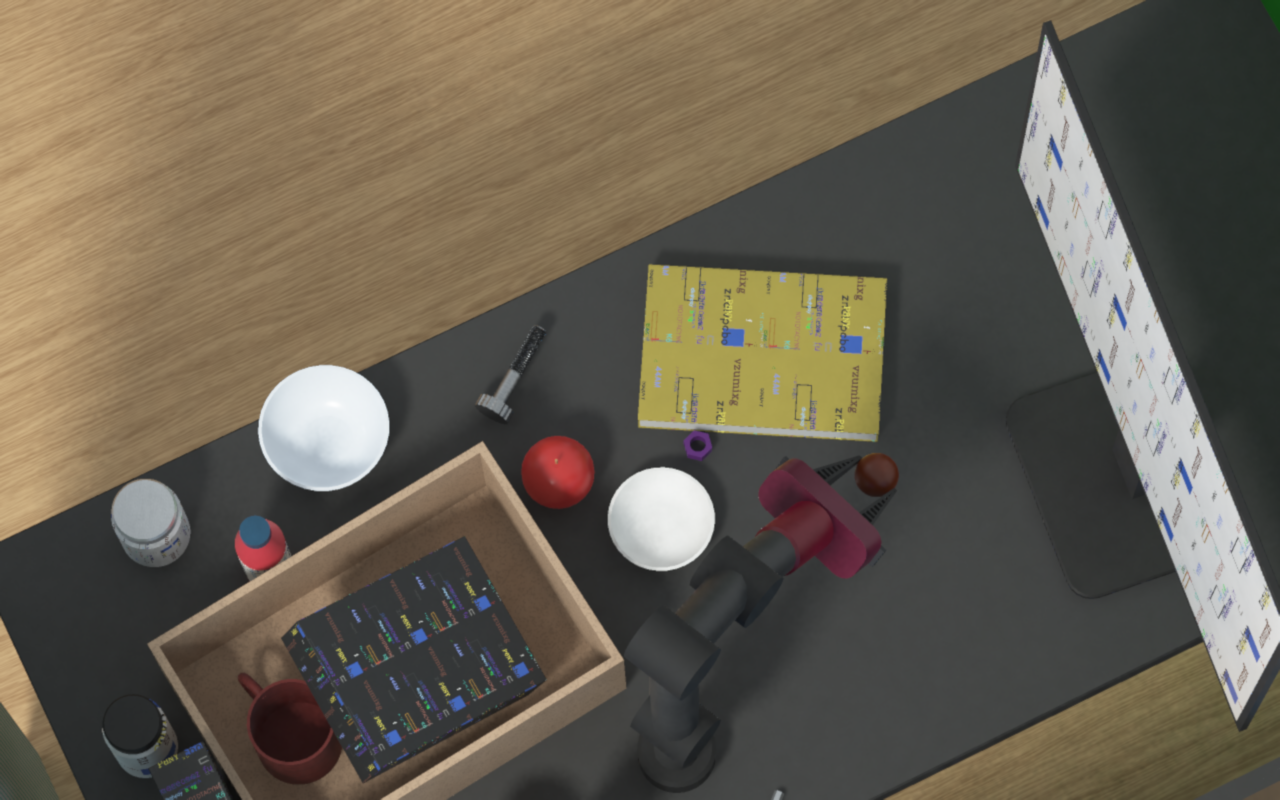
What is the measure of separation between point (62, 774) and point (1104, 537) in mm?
1448

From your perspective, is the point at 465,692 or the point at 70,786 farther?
the point at 70,786

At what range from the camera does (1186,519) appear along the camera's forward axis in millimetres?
3902

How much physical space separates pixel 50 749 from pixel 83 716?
876 millimetres

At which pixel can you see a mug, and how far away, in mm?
(290, 731), 4135 mm

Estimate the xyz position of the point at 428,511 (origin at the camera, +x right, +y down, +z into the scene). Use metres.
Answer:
(-0.210, 0.111, 4.173)

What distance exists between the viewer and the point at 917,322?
4.25 m

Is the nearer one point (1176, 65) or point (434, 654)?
point (434, 654)

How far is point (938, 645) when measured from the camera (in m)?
4.16

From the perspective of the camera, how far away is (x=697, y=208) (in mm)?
5193

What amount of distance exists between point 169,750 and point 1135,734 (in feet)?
4.53

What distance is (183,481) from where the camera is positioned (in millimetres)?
4220

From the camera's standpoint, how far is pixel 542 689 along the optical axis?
13.606 feet

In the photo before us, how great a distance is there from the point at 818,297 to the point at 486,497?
39.2 cm

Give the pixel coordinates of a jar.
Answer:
[138,734]

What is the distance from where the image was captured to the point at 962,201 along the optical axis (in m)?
4.29

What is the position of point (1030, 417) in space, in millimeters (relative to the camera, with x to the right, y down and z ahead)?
(392, 18, 4213)

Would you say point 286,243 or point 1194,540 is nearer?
point 1194,540

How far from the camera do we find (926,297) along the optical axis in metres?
4.26
